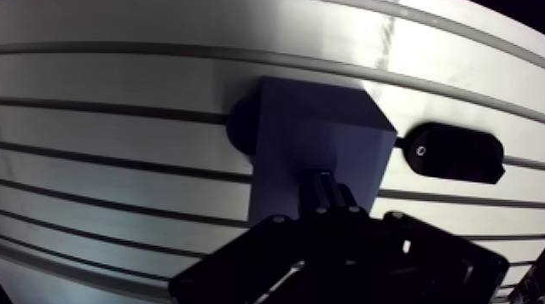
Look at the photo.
The additional distance from the camera to the small holder located at (455,152), beyond the block located at (322,129), is 0.07 m.
In camera coordinates, pixel (85,266) has a depth of 0.33 m.
The distance from the camera to pixel (72,232) comes out to 0.31 m.
The depth of pixel (339,25) is 0.20 m.
The range offset of pixel (519,293) beyond pixel (173,23) is 0.16 m.
Pixel (39,81) is at a depth of 0.22 m.
The scene depth at pixel (24,110) is 0.23 m.
